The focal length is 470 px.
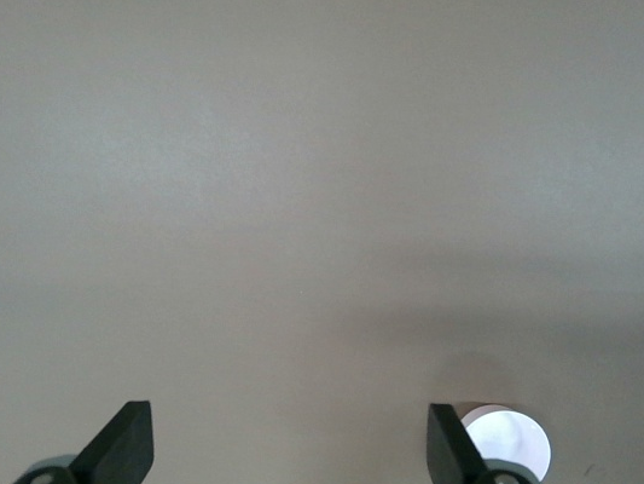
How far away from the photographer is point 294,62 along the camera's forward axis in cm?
58.0

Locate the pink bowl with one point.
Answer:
(515, 437)

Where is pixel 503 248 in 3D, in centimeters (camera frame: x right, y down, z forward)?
(23.0, 0.9, 59.5)

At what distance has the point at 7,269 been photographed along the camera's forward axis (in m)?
0.605

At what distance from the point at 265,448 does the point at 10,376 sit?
1.167 feet

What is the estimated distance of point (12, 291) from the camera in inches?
23.90

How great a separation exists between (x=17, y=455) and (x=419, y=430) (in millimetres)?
549

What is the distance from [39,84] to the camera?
58.5 cm

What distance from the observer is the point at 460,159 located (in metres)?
0.587

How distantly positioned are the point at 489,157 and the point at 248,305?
1.175ft

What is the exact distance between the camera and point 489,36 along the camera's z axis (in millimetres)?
575

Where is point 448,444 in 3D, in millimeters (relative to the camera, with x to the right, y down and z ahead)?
(34, 54, 123)

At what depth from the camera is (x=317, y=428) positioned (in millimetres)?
617

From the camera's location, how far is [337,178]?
1.939 ft

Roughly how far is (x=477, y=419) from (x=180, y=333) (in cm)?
39.6
